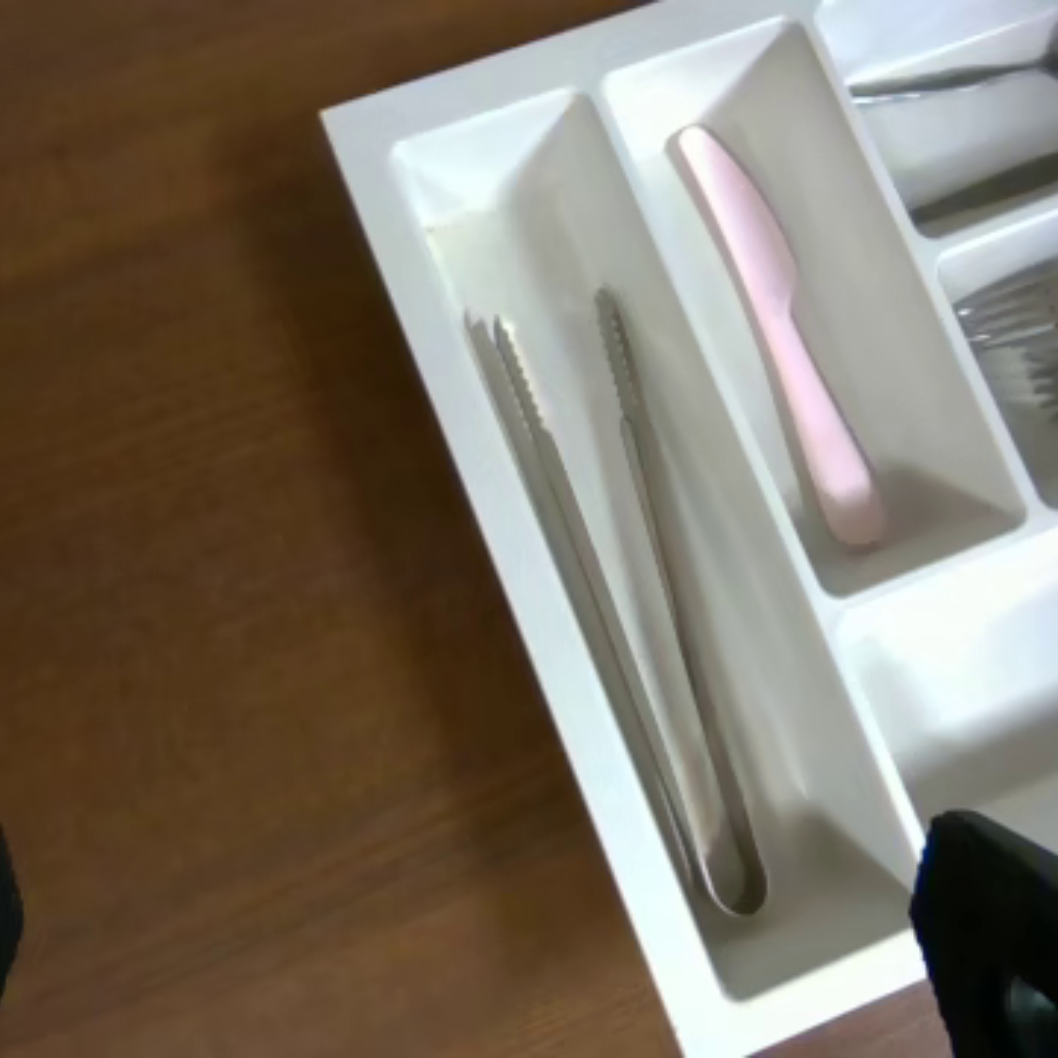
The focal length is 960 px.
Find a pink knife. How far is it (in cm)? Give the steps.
Location: (747, 233)
Opposite edges: (704, 131), (872, 544)
Size in pixels = √((872 - 704)² + (544 - 131)²) = 446 px
True size ≈ 17.3 cm
Distance from the camera = focal length × true size / size in pixels = 960 × 17.3 / 446 = 37.2 cm
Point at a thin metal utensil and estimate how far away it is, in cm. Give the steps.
Location: (689, 806)
Opposite edges: (468, 319), (751, 913)
Size in pixels = √((751 - 468)² + (913 - 319)²) = 658 px
True size ≈ 23.8 cm
Distance from the camera = focal length × true size / size in pixels = 960 × 23.8 / 658 = 34.7 cm
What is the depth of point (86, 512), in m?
0.355
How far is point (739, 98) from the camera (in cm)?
36.3
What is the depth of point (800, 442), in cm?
36.1
